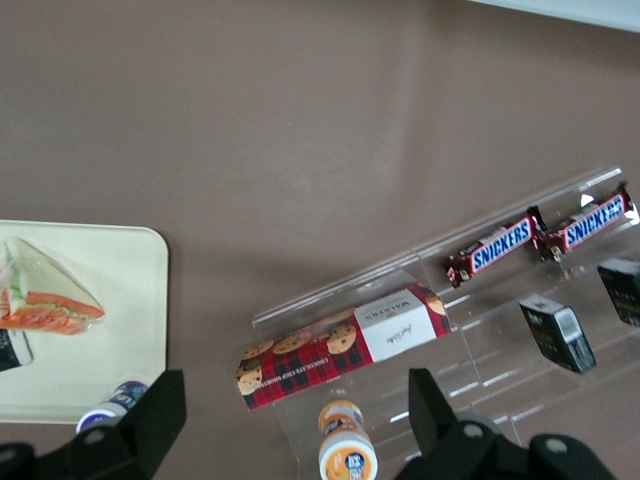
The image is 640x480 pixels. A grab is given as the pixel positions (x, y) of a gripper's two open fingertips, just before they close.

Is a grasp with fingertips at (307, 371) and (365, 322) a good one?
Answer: No

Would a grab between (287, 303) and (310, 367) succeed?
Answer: No

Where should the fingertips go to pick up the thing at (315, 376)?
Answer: [[324, 315], [348, 377]]

